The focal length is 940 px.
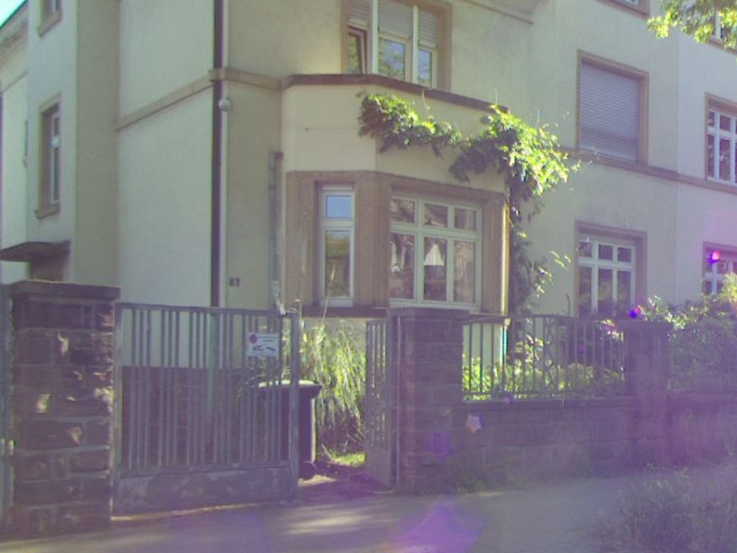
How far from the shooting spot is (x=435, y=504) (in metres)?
8.42

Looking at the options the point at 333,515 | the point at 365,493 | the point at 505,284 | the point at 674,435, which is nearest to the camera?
the point at 333,515

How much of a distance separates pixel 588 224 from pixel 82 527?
41.0 feet

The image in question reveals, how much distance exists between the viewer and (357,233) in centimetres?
1366

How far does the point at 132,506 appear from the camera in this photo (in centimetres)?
788

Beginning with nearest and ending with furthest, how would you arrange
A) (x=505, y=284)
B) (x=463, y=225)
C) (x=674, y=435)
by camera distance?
(x=674, y=435)
(x=505, y=284)
(x=463, y=225)

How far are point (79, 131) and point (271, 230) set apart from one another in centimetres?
490

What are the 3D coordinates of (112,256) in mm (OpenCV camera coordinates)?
(-4284, -293, 17368)

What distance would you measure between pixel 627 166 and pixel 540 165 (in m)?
4.02

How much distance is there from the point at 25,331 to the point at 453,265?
11.4 meters

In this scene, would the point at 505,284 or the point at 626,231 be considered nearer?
the point at 505,284

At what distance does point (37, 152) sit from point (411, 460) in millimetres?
12274

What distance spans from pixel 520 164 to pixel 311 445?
20.1 ft

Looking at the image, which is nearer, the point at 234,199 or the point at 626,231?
the point at 234,199

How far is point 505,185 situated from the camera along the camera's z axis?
1532 centimetres

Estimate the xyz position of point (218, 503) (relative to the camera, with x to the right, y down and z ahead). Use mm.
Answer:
(-1292, 1932, 8511)

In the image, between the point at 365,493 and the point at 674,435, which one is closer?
the point at 365,493

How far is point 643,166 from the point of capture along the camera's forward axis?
18688 millimetres

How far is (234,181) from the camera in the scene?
45.5ft

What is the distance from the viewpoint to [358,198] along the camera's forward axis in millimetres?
13706

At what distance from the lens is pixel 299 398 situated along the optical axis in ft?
35.1

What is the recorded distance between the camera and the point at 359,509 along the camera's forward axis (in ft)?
26.4

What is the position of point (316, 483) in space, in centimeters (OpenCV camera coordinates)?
(-53, 210, 1002)
